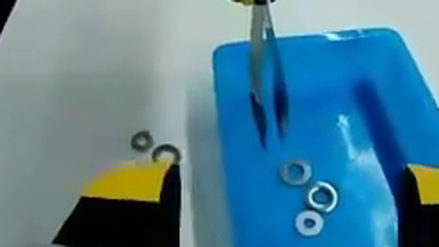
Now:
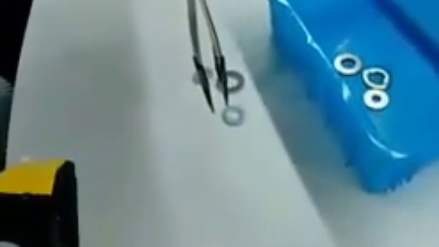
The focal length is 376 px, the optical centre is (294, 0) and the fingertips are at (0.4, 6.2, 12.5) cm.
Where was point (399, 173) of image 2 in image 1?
out of view
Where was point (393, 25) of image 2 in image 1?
[367, 130]
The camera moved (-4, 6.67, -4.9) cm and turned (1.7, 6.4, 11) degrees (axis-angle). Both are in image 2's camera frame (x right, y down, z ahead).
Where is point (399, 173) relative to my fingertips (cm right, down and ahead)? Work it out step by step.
Same point in image 1: out of view, so can't triangulate
Estimated depth ≈ 16.0 cm
Right of the camera ≈ 5.0 cm
Down from the camera ≈ 8.2 cm
Offset = (right, down, depth) − fingertips = (5.0, 8.2, 16.0) − (0.4, 6.2, 12.5) = (4.6, 2.0, 3.5) cm
If I closed now, would that point be between the fingertips? no
